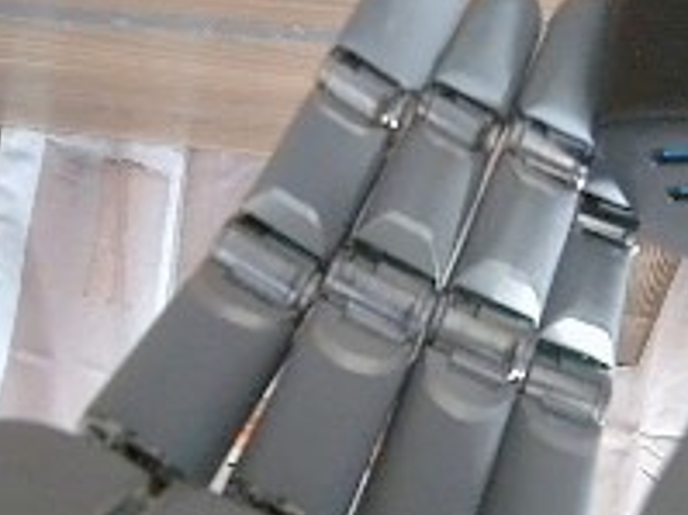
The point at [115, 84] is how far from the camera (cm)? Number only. 63.0
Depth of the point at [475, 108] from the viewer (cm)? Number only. 12.4
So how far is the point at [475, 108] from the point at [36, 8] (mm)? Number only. 455
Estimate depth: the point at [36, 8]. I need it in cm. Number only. 51.6
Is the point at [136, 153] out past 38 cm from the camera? yep
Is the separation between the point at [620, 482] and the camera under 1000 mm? yep
